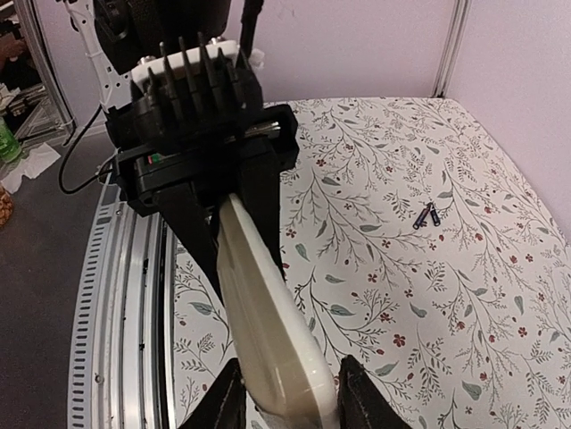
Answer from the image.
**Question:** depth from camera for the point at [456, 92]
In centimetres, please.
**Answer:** 71.8 centimetres

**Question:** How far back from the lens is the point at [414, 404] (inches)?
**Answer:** 11.1 inches

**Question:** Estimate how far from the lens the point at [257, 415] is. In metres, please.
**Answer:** 0.283 metres

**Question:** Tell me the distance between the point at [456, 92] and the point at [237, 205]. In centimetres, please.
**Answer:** 83.0 centimetres

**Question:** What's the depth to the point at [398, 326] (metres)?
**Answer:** 0.347 metres

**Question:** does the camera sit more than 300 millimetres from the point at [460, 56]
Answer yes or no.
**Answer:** yes

